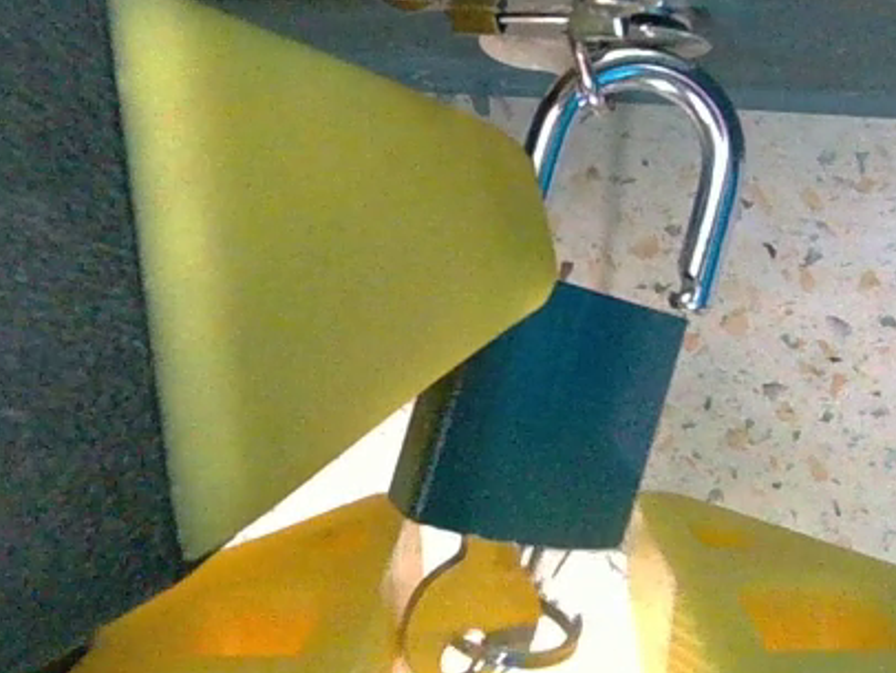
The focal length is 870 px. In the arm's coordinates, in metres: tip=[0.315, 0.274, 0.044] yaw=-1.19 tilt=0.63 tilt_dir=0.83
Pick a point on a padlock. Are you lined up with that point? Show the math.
Padlock: at (544, 415)
Spot straight below the gripper: (523, 537)
Offset right in the image ≈ 0.003 m
Offset up in the image ≈ 0.014 m
Image right, in the arm's axes = (cos(yaw), sin(yaw)) = (cos(-1.19), sin(-1.19)) = (0.372, -0.928)
Image up, in the arm's axes = (-sin(yaw), cos(yaw)) = (0.928, 0.372)
Move = offset right × image right + offset up × image up = 0.003 × (0.372, -0.928) + 0.014 × (0.928, 0.372) = (0.014, 0.002) m
New position = tip + move = (0.315, 0.274) + (0.014, 0.002) = (0.329, 0.276) m
Length of the move = √(0.014² + 0.002²) = 0.014 m
Lined up (within 0.02 m)? 0.014 < 0.02, so yes
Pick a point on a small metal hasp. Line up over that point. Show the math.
Small metal hasp: at (530, 12)
Spot straight below the gripper: (523, 537)
Offset right in the image ≈ 0.007 m
Offset up in the image ≈ 0.051 m
Image right, in the arm's axes = (cos(yaw), sin(yaw)) = (cos(-1.19), sin(-1.19)) = (0.372, -0.928)
Image up, in the arm's axes = (-sin(yaw), cos(yaw)) = (0.928, 0.372)
Move = offset right × image right + offset up × image up = 0.007 × (0.372, -0.928) + 0.051 × (0.928, 0.372) = (0.050, 0.012) m
New position = tip + move = (0.315, 0.274) + (0.050, 0.012) = (0.365, 0.286) m
Length of the move = √(0.050² + 0.012²) = 0.051 m
Lined up to begin with (within 0.02 m)? 0.051 ≥ 0.02, so no
